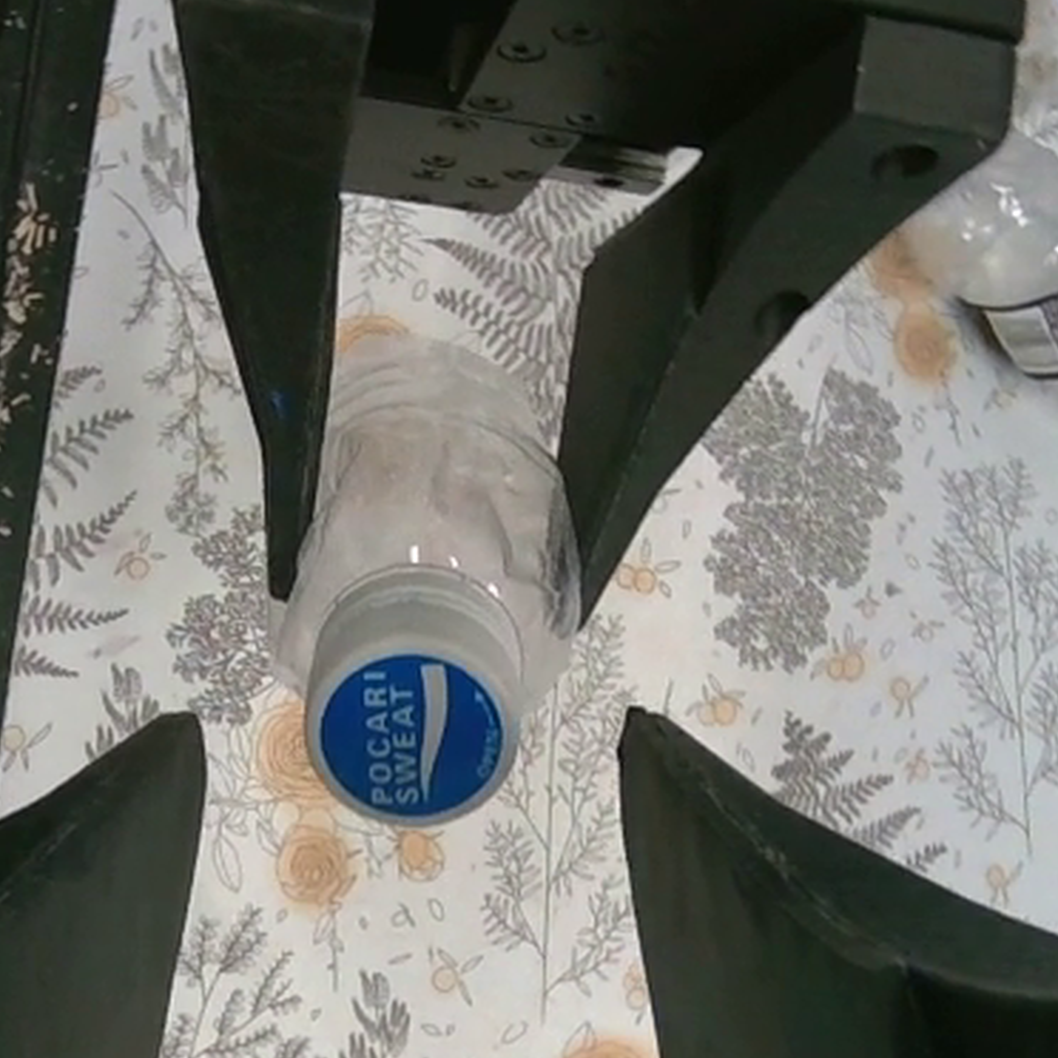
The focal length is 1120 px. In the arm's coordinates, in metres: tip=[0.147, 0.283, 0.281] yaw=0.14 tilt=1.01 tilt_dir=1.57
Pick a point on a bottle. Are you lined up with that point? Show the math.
Bottle: pixel (430, 621)
Spot straight below the gripper: (411, 736)
Offset right in the picture: about 0.002 m
Offset up in the picture: about 0.016 m
Picture right, in the arm's axes = (cos(yaw), sin(yaw)) = (cos(0.14), sin(0.14)) = (0.990, 0.140)
Picture up, in the arm's axes = (-sin(yaw), cos(yaw)) = (-0.140, 0.990)
Move = offset right * picture right + offset up * picture up = 0.002 * (0.990, 0.140) + 0.016 * (-0.140, 0.990) = (0.000, 0.016) m
New position = tip + move = (0.147, 0.283) + (0.000, 0.016) = (0.147, 0.299) m
Length of the move = sqrt(0.000^2 + 0.016^2) = 0.016 m
Lined up (within 0.02 m)? 0.016 < 0.02, so yes
